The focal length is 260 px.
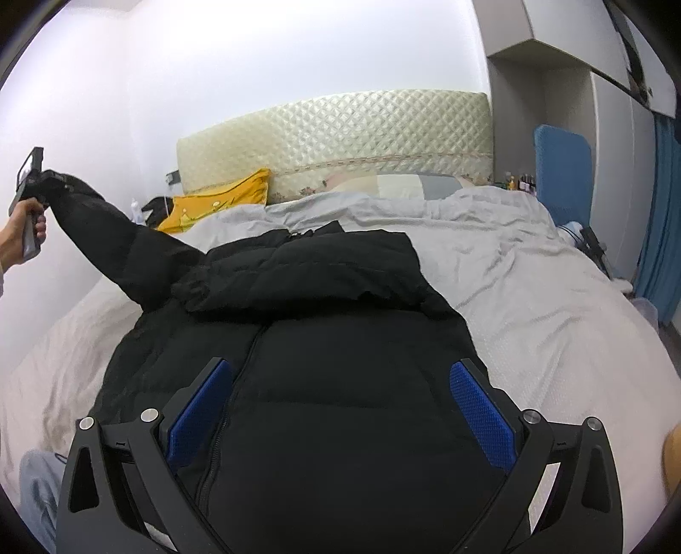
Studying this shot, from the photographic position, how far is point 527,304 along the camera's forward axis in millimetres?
370

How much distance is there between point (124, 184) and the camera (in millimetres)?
1217

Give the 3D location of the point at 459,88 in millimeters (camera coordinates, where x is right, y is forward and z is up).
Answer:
(615, 956, 1006)

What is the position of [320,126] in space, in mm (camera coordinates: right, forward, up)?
(-90, 1104, 765)

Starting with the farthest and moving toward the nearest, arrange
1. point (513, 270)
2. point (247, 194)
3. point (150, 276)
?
point (247, 194) → point (513, 270) → point (150, 276)

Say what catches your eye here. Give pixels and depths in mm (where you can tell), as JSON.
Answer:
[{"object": "rumpled pale grey sheet", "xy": [511, 273], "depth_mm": 463}, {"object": "blue padded panel", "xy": [562, 171]}]

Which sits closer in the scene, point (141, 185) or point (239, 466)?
point (239, 466)

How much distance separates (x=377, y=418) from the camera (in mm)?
215

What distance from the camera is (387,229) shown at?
0.714 m

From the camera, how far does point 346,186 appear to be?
0.979m

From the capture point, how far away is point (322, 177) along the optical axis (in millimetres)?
1223

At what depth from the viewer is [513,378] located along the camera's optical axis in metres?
0.260

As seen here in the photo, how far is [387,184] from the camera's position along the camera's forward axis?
0.942 meters

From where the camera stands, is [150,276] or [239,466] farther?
[150,276]

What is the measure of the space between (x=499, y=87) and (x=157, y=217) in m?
2.070

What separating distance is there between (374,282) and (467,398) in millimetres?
282

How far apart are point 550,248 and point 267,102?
54.86 inches

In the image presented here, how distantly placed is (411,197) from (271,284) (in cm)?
69.9
